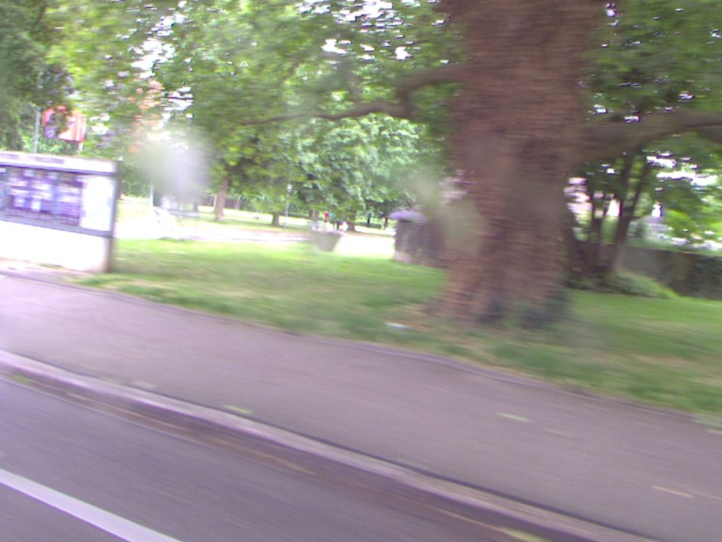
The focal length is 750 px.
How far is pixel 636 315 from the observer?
49.3 feet

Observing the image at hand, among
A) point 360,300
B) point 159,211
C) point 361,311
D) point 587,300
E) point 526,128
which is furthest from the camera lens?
point 159,211

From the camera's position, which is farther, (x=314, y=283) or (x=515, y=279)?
(x=314, y=283)

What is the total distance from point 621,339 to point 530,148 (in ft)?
8.54

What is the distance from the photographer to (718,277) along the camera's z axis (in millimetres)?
22826

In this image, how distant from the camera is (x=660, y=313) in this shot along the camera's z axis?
16.5 metres

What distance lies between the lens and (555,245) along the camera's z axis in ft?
31.0

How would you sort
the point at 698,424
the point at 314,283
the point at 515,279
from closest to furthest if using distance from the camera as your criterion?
the point at 698,424
the point at 515,279
the point at 314,283

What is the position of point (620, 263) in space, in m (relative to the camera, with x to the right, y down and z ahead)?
(7.76, -0.22, 22.63)

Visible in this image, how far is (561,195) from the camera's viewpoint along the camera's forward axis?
9.38m

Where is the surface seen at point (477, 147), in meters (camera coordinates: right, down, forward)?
(1.35, -1.38, 8.64)

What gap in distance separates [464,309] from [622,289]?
44.6 feet

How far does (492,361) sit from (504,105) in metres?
2.54

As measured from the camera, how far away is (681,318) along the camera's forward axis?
1567cm

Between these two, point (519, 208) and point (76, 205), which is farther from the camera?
point (76, 205)

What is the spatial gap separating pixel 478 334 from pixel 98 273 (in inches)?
249

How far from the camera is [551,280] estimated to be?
942cm

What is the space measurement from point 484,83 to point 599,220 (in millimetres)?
15785

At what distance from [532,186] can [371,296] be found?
4624 millimetres

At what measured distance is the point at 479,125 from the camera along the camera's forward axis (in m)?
8.52

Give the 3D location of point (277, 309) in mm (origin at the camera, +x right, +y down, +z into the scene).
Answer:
(-1077, 477, 9677)

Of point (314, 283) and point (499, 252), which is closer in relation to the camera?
point (499, 252)

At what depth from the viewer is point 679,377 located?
7726 mm
